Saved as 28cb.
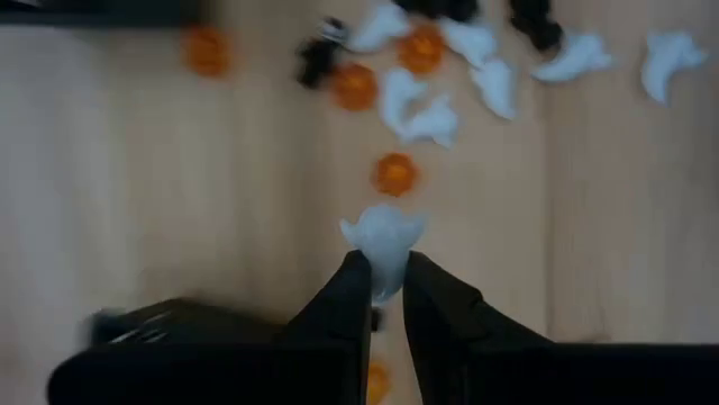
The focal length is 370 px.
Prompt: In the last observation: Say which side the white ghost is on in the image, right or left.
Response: right

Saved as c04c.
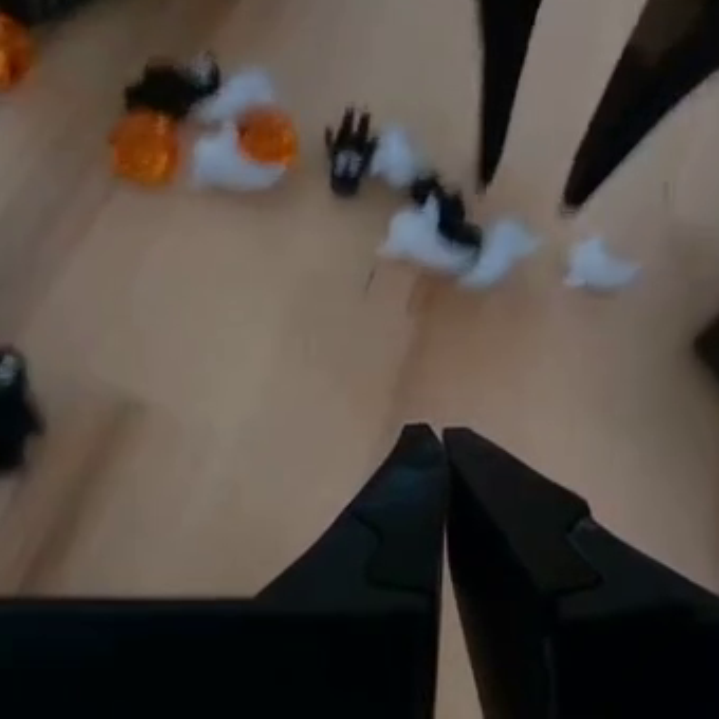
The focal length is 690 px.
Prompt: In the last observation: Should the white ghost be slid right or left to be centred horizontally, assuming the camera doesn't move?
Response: left

